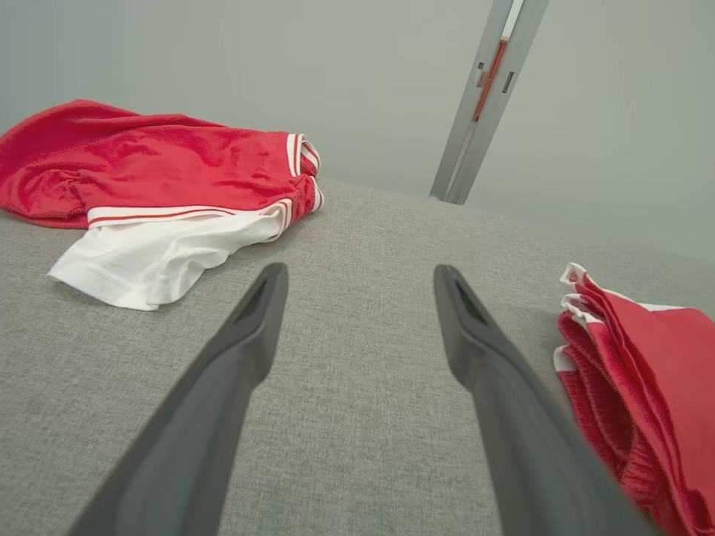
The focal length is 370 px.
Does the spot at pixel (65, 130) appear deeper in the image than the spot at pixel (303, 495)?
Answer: Yes
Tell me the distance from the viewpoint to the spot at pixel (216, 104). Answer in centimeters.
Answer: 67.6 cm
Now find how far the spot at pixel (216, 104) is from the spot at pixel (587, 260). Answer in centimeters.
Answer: 66.6 cm
